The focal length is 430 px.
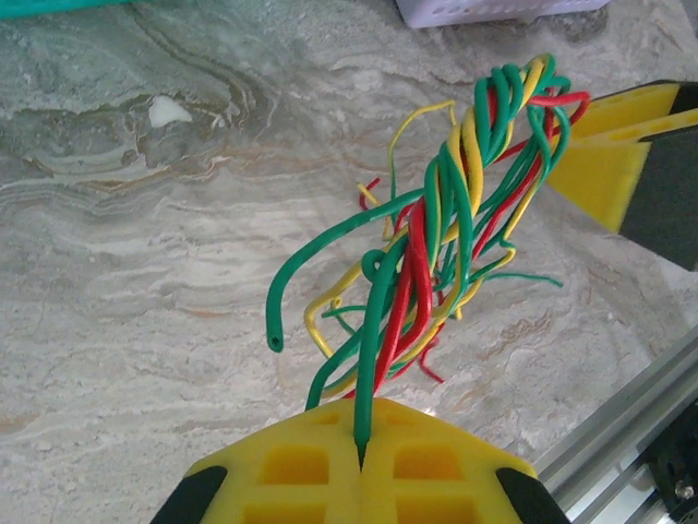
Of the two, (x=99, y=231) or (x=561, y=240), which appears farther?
(x=561, y=240)

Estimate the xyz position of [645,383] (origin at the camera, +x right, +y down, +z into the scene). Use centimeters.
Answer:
(24.1, 10.0, 35.1)

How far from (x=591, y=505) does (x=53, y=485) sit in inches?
13.24

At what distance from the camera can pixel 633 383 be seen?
0.345 meters

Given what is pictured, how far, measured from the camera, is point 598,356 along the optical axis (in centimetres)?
33.4

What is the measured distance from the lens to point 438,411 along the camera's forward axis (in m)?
0.269

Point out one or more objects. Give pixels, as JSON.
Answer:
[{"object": "green cable", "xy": [368, 360]}]

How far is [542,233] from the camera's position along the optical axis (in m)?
0.333

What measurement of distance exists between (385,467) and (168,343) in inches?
7.12

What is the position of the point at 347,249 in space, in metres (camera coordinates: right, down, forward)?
(-0.004, -0.008, 0.264)

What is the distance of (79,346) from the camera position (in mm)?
200

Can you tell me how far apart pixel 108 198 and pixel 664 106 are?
0.269 m

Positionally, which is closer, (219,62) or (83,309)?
(83,309)

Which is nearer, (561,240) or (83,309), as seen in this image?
(83,309)

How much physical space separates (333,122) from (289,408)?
17.6 cm

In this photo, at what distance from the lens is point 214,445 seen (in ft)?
0.705

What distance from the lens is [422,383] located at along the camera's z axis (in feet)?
0.879

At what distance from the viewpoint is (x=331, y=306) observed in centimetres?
24.8
